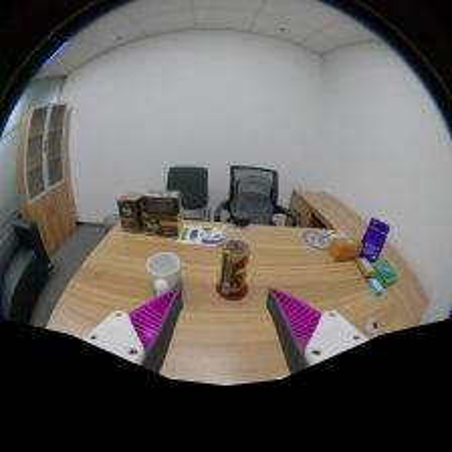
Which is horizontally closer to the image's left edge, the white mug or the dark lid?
the white mug
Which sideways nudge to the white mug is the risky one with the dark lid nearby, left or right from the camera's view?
right
